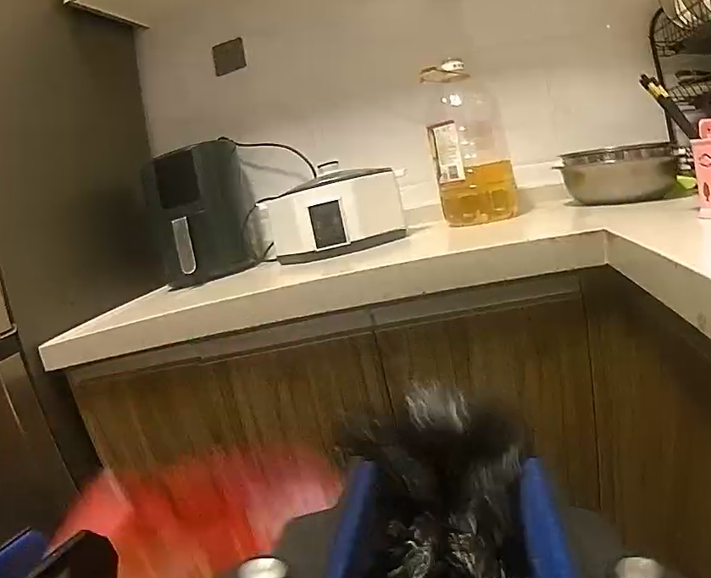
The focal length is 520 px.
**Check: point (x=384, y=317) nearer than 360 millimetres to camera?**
no

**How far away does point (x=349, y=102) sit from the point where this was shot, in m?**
1.219 metres

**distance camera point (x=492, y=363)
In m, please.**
0.712 metres

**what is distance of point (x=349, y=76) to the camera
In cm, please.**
120.8 centimetres

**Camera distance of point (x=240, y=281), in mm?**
917 millimetres

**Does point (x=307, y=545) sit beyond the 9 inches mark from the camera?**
no

